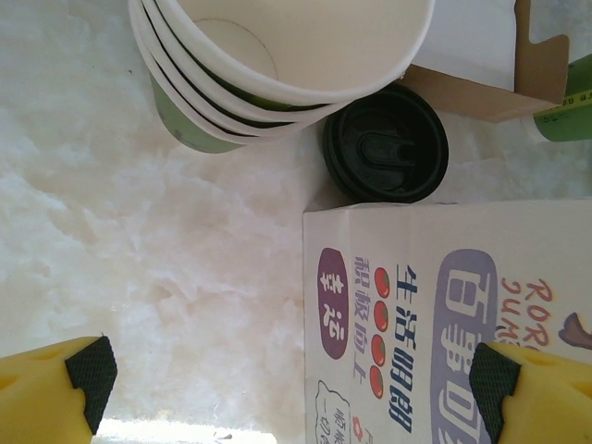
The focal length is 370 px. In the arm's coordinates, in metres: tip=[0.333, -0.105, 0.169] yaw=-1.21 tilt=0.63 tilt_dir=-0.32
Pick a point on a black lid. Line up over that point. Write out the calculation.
Black lid: at (385, 143)
Where the gripper would land: (192, 280)
Gap right in the image: about 0.130 m
Gap up in the image: about 0.096 m
Image right, in the arm's axes = (cos(yaw), sin(yaw)) = (cos(-1.21), sin(-1.21)) = (0.353, -0.936)
Image up, in the arm's axes = (-sin(yaw), cos(yaw)) = (0.936, 0.353)
Move = gap right * image right + gap up * image up = 0.130 * (0.353, -0.936) + 0.096 * (0.936, 0.353) = (0.136, -0.088) m
New position = tip + move = (0.333, -0.105) + (0.136, -0.088) = (0.469, -0.193) m
Length of the move = sqrt(0.136^2 + (-0.088)^2) = 0.162 m
Lined up to begin with (within 0.02 m)? 0.162 >= 0.02, so no
